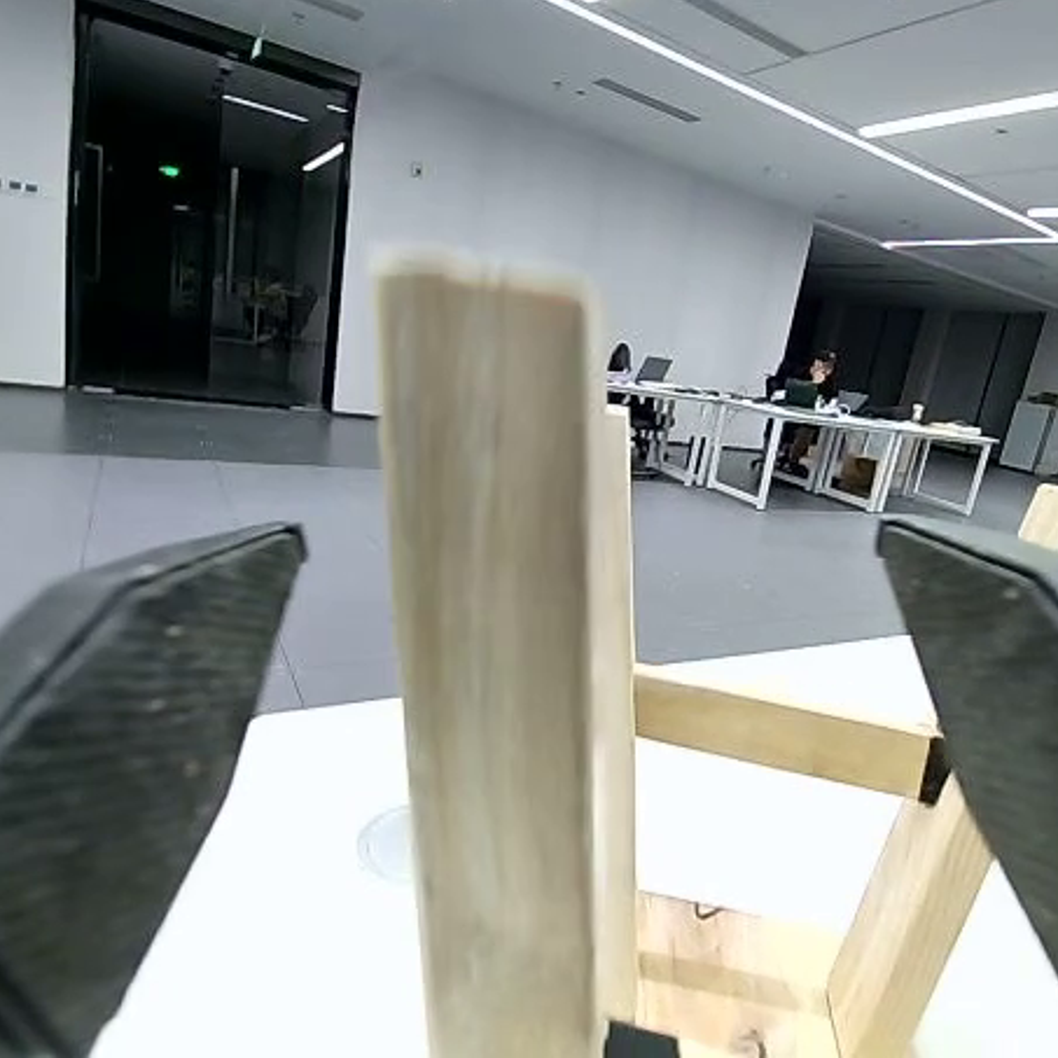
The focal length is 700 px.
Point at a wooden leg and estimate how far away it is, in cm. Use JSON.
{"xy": [933, 865], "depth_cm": 24.6}
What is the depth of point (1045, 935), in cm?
7.2
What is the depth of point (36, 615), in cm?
6.8
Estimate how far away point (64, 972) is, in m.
0.06
